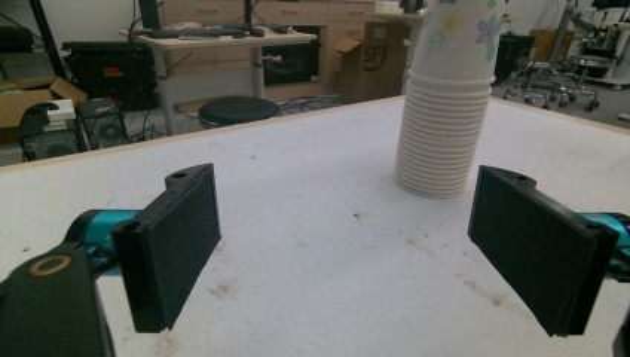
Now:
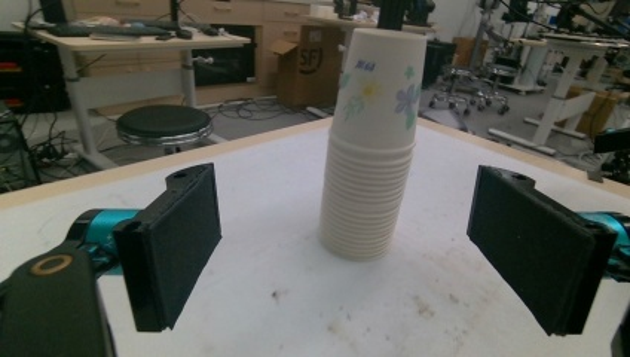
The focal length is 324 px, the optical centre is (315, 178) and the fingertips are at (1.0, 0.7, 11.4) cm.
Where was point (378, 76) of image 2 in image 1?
[461, 8]
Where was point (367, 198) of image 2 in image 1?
[445, 131]
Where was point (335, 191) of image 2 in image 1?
[413, 127]
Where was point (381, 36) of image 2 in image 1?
out of view
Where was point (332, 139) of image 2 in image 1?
[412, 76]
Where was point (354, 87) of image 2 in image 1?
[436, 21]
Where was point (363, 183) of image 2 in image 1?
[441, 116]
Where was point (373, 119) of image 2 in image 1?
[453, 53]
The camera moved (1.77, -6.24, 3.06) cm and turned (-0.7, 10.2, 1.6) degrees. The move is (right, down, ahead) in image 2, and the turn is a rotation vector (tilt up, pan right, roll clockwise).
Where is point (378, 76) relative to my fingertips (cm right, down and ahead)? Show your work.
Match in image 1: (461, 8)
Lens distortion: small
Without the rotation = (461, 8) rotated by (0.7, -10.2, -1.6) degrees = (392, 10)
Shift in y = 10 - 76 = -66 px
Pixels from centre = 10 - 178 = -168 px
Depth = (focal length · move down - pixels from centre · move ahead) / shift = (324 · (-6.24) - (-168) · 3.06) / (-66) = (-2021.76 - (-514.08)) / (-66) = -1507.68 / (-66) = 22.8 cm
Right of the camera = (x - centre x) · depth / focal length = (378 - 315) · 22.8 / 324 = 4.4 cm
Down from the camera = (y - centre y) · depth / focal length = (76 - 178) · 22.8 / 324 = -7.2 cm
Offset = (right, down, depth) - fingertips = (4.4, -7.2, 22.8) - (1.0, 0.7, 11.4) = (3.4, -7.9, 11.4) cm
Is that point where the fingertips would close? no
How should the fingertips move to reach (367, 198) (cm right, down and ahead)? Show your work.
Match in image 1: (445, 131)
Lens distortion: small
Without the rotation = (445, 131) rotated by (0.7, -10.2, -1.6) degrees = (381, 127)
Shift in y = 127 - 198 = -71 px
Pixels from centre = 127 - 178 = -51 px
Depth = (focal length · move down - pixels from centre · move ahead) / shift = (324 · (-6.24) - (-51) · 3.06) / (-71) = (-2021.76 - (-156.06)) / (-71) = -1865.7 / (-71) = 26.3 cm
Right of the camera = (x - centre x) · depth / focal length = (367 - 315) · 26.3 / 324 = 4.2 cm
Down from the camera = (y - centre y) · depth / focal length = (198 - 178) · 26.3 / 324 = 1.6 cm
Offset = (right, down, depth) - fingertips = (4.2, 1.6, 26.3) - (1.0, 0.7, 11.4) = (3.2, 0.9, 14.9) cm
Is that point where the fingertips would close? no
